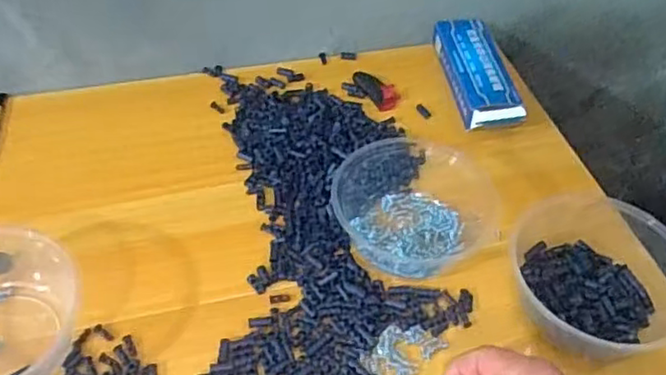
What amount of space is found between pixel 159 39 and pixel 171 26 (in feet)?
0.070

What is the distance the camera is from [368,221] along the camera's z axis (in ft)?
1.876

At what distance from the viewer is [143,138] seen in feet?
2.149

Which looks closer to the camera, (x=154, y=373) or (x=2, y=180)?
(x=154, y=373)

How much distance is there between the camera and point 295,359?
48.9 cm

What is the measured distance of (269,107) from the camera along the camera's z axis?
26.01 inches

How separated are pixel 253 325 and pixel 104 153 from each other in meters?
0.254

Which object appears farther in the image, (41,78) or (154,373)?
(41,78)

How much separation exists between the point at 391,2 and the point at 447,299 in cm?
36.2

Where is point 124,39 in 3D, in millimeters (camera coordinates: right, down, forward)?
(-214, -152, 664)

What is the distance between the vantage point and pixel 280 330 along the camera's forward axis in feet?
1.656

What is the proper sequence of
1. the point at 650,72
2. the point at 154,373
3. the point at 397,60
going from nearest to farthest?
1. the point at 154,373
2. the point at 397,60
3. the point at 650,72

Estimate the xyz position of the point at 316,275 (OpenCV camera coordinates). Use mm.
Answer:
(-13, 74, 539)

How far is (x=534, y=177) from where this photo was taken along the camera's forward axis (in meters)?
0.638

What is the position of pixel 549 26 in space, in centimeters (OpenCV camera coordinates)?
(27.3, -20.3, 81.4)

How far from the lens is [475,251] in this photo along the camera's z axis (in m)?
0.544

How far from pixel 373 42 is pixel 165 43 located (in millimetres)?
238

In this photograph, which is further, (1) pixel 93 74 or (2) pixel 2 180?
(1) pixel 93 74

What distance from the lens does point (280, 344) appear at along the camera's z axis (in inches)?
19.51

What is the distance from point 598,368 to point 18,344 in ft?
1.489

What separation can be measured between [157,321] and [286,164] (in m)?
0.187

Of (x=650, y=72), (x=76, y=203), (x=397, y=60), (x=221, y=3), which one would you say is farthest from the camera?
(x=650, y=72)

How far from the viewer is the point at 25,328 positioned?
1.643 ft
